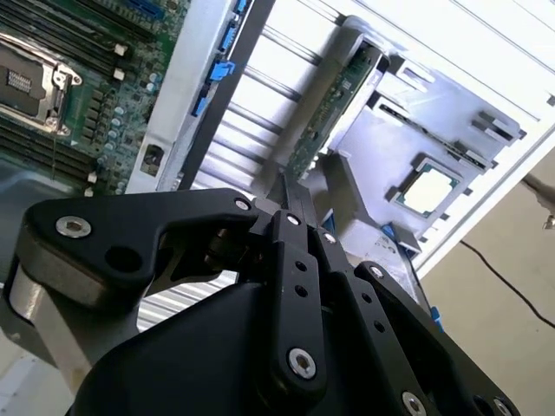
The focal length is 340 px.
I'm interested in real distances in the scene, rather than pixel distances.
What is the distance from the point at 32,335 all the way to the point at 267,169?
0.317 metres

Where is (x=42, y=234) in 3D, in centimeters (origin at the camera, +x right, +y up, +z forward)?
(-4.4, -0.5, 6.4)

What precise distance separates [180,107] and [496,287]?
190.3 centimetres

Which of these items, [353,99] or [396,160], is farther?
[396,160]

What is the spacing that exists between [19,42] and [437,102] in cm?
39.0

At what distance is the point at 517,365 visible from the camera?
1966mm

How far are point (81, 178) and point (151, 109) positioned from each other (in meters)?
0.116

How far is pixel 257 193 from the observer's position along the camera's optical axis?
39.8cm

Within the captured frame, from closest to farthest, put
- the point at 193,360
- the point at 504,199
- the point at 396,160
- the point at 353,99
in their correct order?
the point at 193,360 → the point at 353,99 → the point at 396,160 → the point at 504,199

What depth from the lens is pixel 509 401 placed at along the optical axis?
0.263ft

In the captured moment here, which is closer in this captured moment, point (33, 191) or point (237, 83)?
point (237, 83)

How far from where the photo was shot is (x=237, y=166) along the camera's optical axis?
38.5cm

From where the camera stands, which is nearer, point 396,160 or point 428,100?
point 428,100

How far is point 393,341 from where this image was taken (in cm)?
7.9

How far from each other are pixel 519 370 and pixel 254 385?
2.576 m

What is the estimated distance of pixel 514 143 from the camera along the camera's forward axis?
0.368m

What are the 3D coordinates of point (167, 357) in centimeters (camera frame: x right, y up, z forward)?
(-1.9, -2.6, 5.9)

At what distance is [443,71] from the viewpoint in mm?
330

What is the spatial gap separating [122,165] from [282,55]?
7.85 inches

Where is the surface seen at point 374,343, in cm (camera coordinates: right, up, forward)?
(2.1, -3.0, 7.5)

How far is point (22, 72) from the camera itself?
31.1cm

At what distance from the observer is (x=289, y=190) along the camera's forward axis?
0.149 m

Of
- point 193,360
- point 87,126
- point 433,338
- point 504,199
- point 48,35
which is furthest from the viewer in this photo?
point 504,199
